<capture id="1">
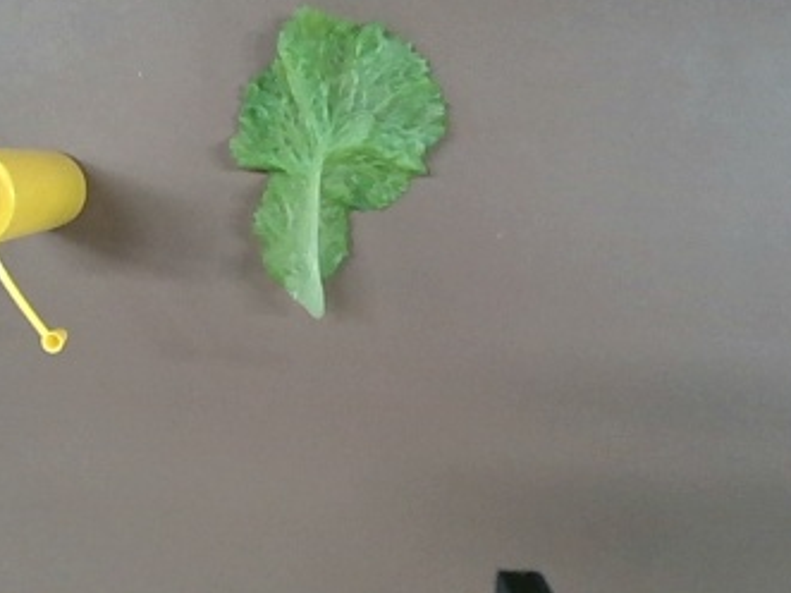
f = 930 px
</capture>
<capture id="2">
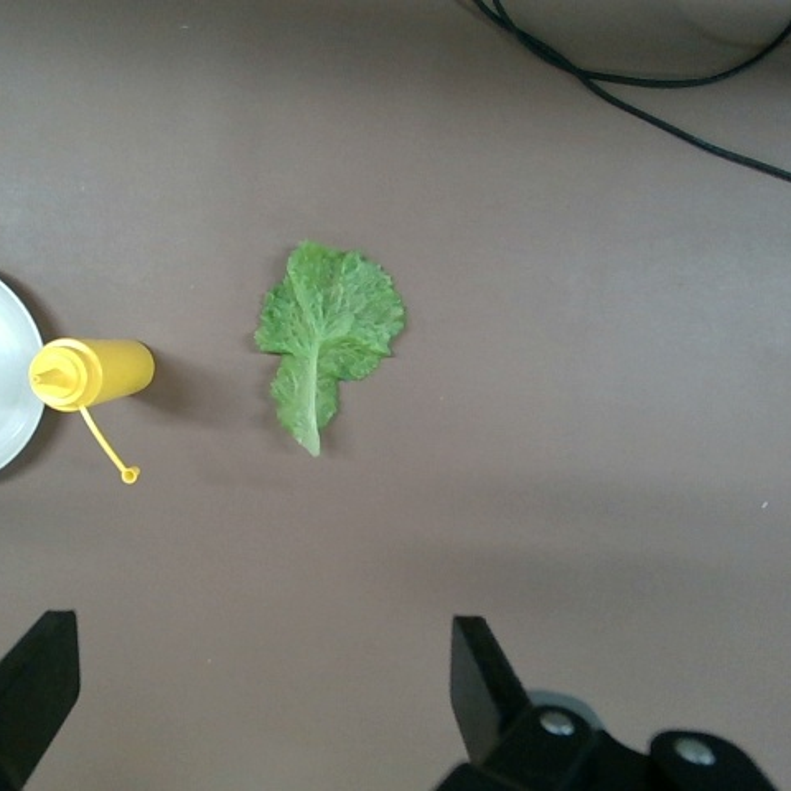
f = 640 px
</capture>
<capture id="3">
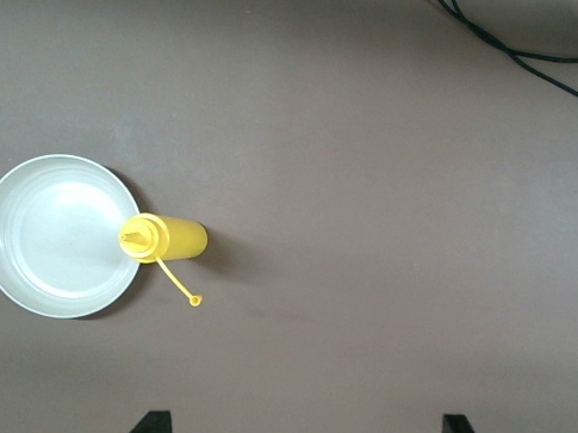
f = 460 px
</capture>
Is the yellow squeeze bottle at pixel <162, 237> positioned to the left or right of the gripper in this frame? left
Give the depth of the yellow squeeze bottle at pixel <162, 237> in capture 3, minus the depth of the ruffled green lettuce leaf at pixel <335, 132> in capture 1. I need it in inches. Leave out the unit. -4.0
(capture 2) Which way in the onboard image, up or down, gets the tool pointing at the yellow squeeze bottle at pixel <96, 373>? up
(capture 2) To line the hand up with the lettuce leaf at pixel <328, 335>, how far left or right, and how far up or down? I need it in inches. 1.1 right, 2.7 up
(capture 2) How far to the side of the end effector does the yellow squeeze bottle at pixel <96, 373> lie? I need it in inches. 5.1 left
